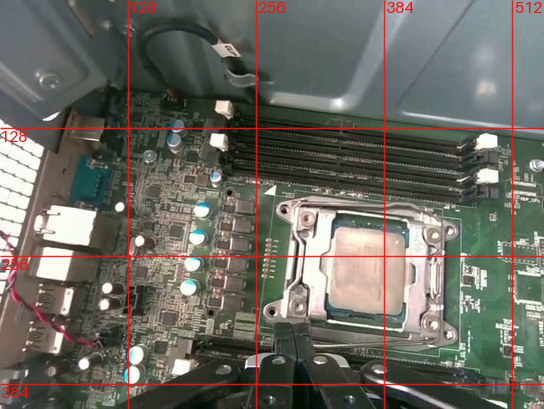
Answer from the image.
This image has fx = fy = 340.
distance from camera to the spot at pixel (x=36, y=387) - 15.9 centimeters
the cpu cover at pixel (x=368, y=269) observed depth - 17.6 centimeters
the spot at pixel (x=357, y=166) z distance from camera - 19.5 centimeters
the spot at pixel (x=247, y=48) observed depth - 16.4 centimeters
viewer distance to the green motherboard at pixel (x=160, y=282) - 18.1 centimeters
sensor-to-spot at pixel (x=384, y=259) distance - 17.7 centimeters
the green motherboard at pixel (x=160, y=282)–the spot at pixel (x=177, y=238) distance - 2.5 centimeters
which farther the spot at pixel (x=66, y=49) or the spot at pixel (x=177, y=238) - the spot at pixel (x=177, y=238)
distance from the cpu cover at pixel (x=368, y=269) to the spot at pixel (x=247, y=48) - 12.7 centimeters
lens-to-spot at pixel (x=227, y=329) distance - 17.6 centimeters
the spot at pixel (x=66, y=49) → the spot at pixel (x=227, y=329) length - 14.5 centimeters
